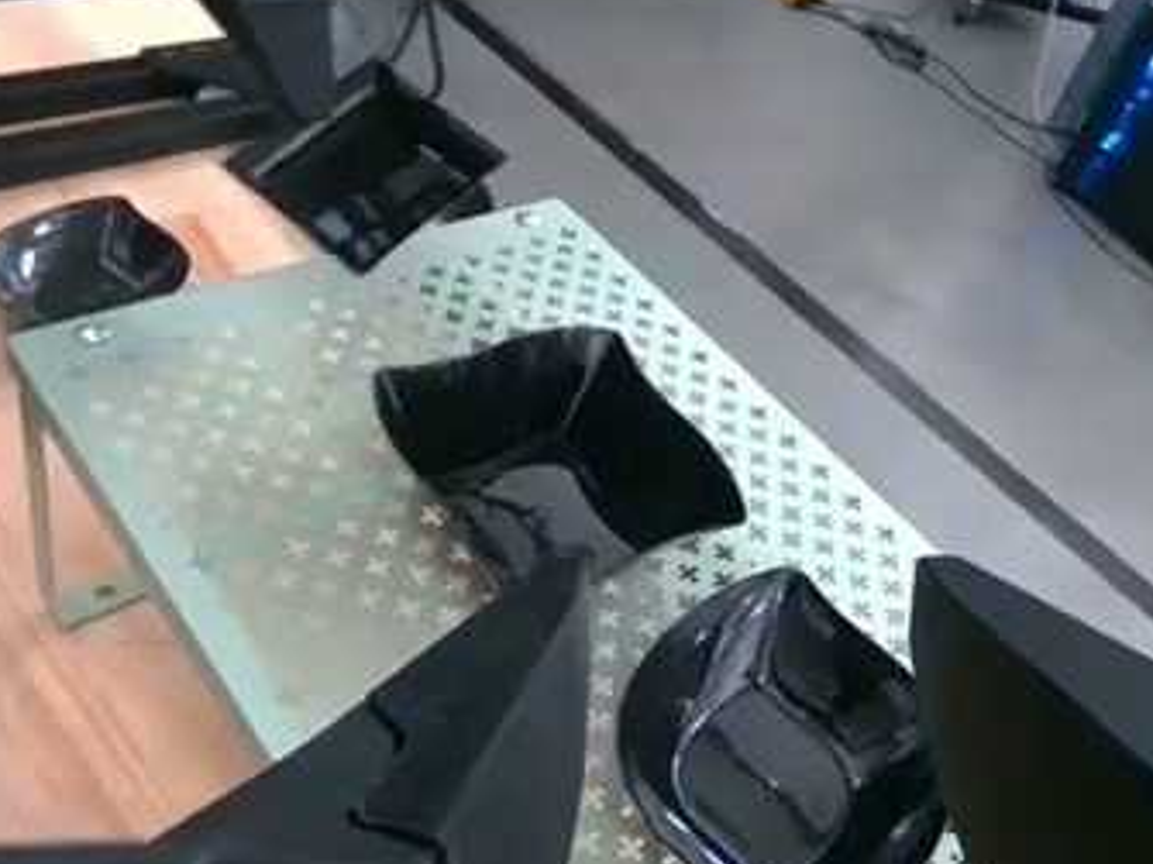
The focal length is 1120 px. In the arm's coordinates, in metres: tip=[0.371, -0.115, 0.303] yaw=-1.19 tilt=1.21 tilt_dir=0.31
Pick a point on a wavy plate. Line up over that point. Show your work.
Wavy plate: at (555, 449)
Spot straight below the gripper: below the image
Gap right in the image ≈ -0.012 m
Gap up in the image ≈ 0.182 m
Image right, in the arm's axes = (cos(yaw), sin(yaw)) = (cos(-1.19), sin(-1.19)) = (0.372, -0.928)
Image up, in the arm's axes = (-sin(yaw), cos(yaw)) = (0.928, 0.372)
Move = gap right * image right + gap up * image up = -0.012 * (0.372, -0.928) + 0.182 * (0.928, 0.372) = (0.164, 0.079) m
New position = tip + move = (0.371, -0.115) + (0.164, 0.079) = (0.535, -0.036) m
Length of the move = sqrt(0.164^2 + 0.079^2) = 0.182 m
Lined up before moving (within 0.02 m)? 0.182 >= 0.02, so no
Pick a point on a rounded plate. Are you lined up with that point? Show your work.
Rounded plate: at (769, 745)
Spot straight below the gripper: below the image
Gap right in the image ≈ 0.054 m
Gap up in the image ≈ 0.094 m
Image right, in the arm's axes = (cos(yaw), sin(yaw)) = (cos(-1.19), sin(-1.19)) = (0.372, -0.928)
Image up, in the arm's axes = (-sin(yaw), cos(yaw)) = (0.928, 0.372)
Move = gap right * image right + gap up * image up = 0.054 * (0.372, -0.928) + 0.094 * (0.928, 0.372) = (0.107, -0.015) m
New position = tip + move = (0.371, -0.115) + (0.107, -0.015) = (0.478, -0.130) m
Length of the move = sqrt(0.107^2 + (-0.015)^2) = 0.108 m
Lined up (within 0.02 m)? 0.108 >= 0.02, so no
